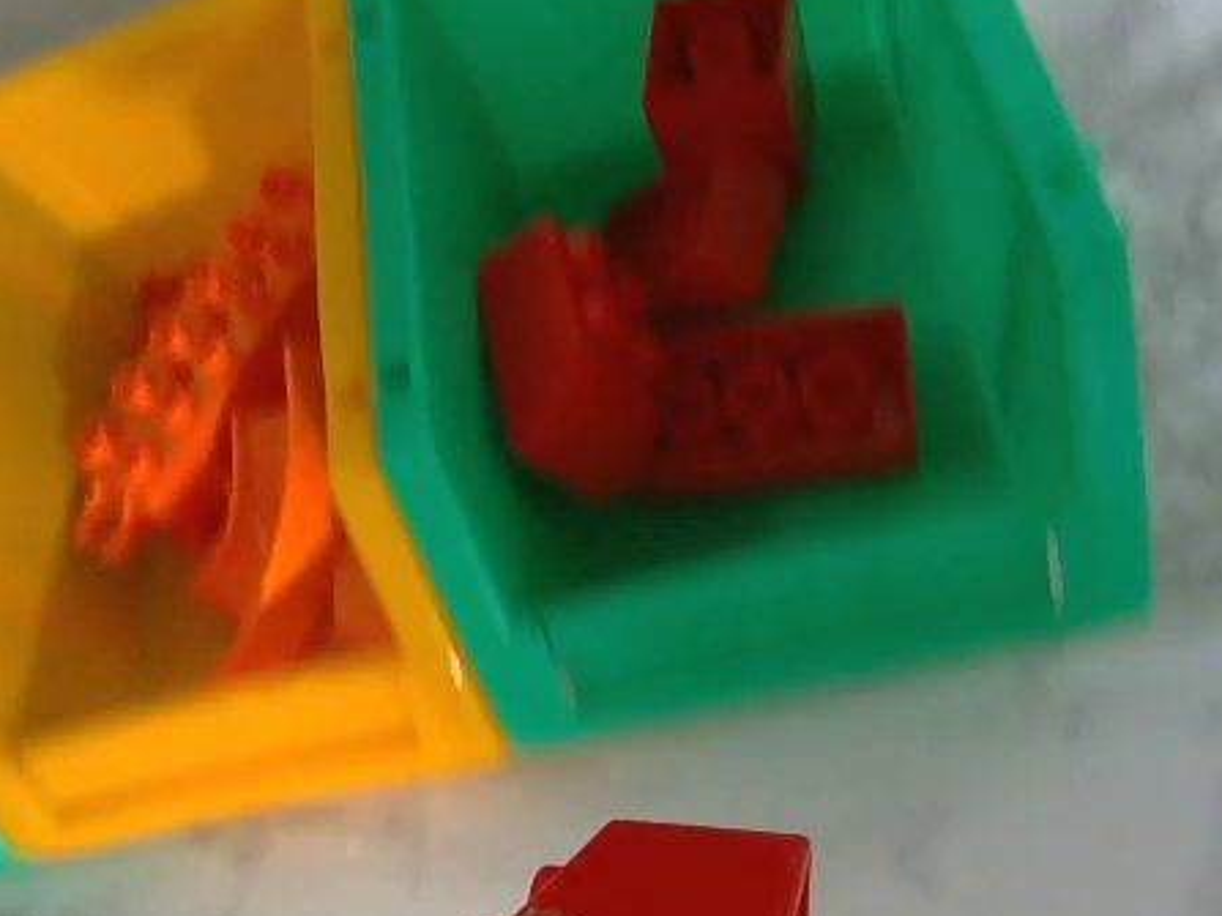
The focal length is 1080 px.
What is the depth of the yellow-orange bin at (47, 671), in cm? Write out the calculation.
True size ≈ 18.4 cm
Edges: (46, 61), (199, 822)
Apparent size = √((199 − 46)² + (822 − 61)²) = 776 px
Depth = focal length × true size / apparent size = 1080 × 18.4 / 776 = 25.6 cm
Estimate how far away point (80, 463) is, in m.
0.260
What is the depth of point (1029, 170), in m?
0.165
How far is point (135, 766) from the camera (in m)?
0.226
